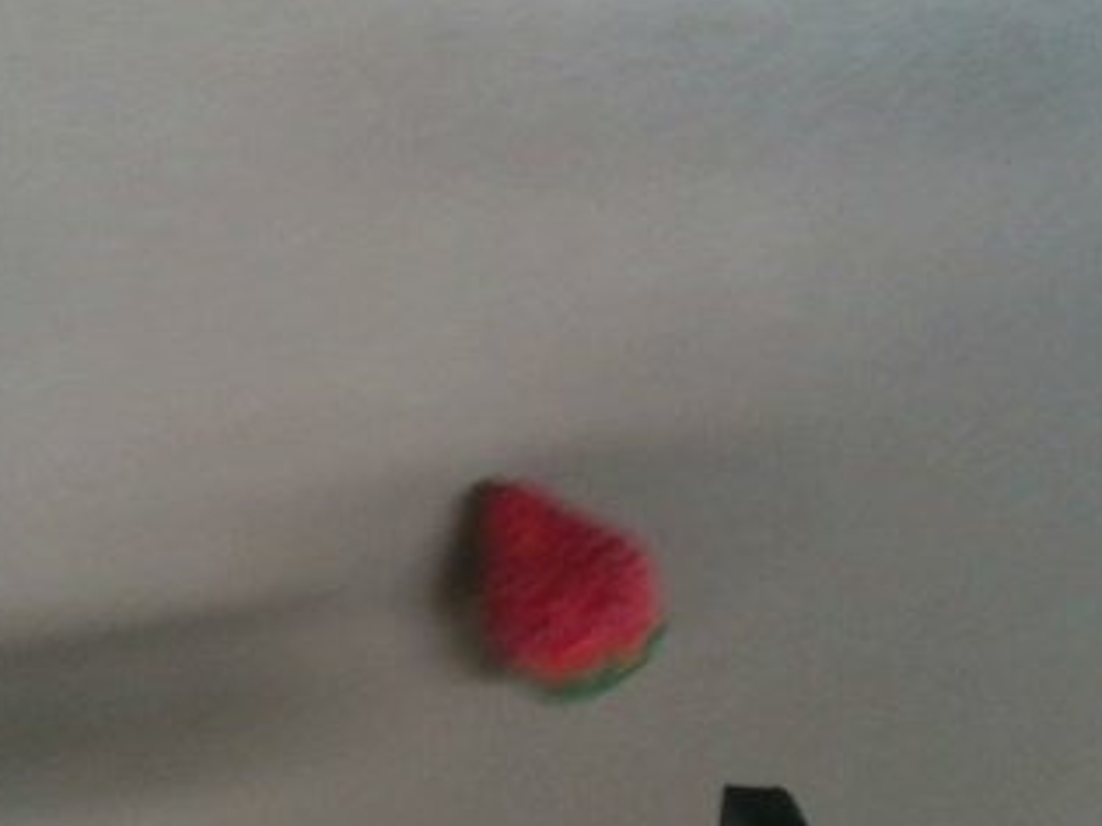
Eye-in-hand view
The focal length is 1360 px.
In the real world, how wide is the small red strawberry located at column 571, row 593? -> 30 mm.
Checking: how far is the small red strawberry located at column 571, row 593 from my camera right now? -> 234 mm.
